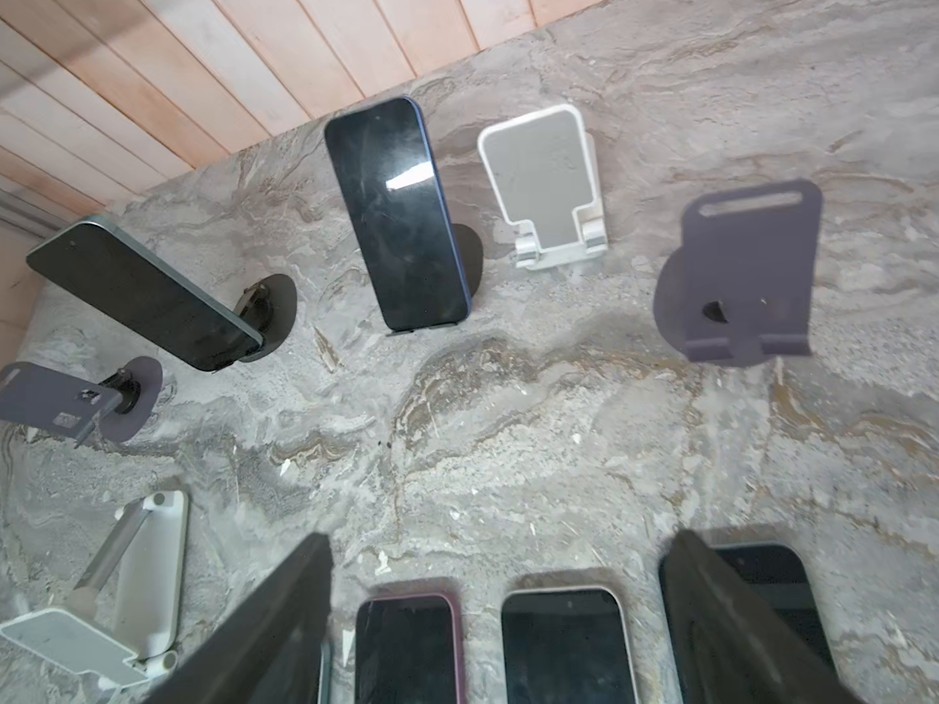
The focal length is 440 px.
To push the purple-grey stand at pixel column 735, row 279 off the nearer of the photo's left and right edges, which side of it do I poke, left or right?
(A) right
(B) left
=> (B)
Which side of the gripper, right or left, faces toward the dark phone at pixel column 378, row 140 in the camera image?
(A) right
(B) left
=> (B)
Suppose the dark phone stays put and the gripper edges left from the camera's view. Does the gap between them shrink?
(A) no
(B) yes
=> (B)
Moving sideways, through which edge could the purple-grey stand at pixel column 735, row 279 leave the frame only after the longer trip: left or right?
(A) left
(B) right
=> (A)
